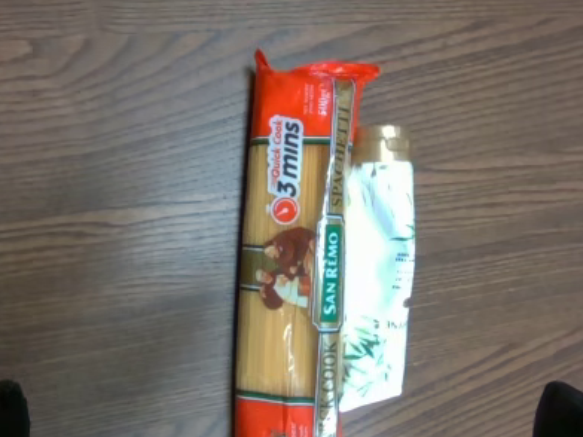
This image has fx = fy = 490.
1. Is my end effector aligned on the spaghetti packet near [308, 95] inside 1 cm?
no
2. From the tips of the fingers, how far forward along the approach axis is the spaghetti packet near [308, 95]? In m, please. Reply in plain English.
In the pointing direction, the distance still to close between the jaws and the spaghetti packet near [308, 95] is 0.272 m.
